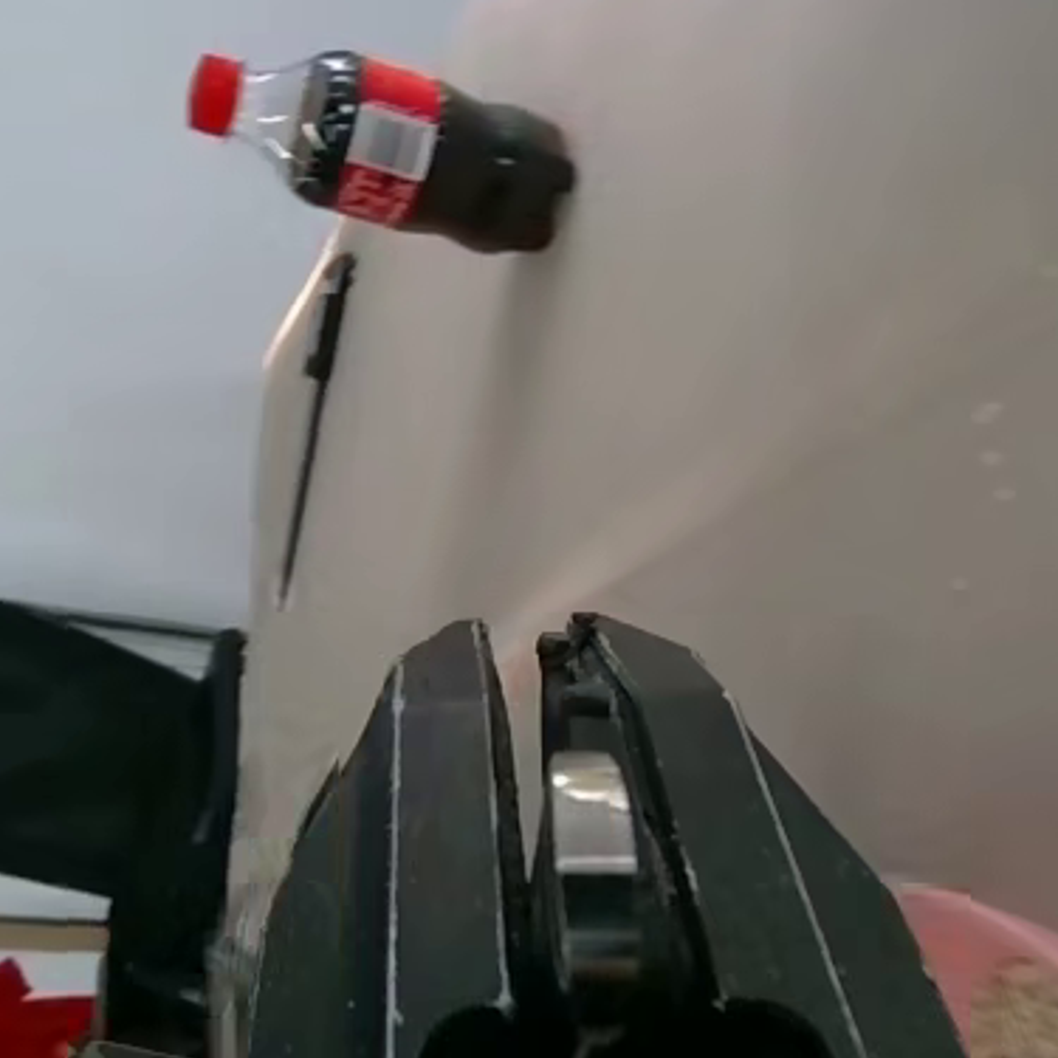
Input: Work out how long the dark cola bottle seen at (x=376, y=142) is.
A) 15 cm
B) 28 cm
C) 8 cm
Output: A
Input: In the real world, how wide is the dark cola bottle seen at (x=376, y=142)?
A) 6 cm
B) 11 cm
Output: A
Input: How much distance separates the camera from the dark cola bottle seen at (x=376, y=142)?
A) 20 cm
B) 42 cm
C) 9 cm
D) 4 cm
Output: B
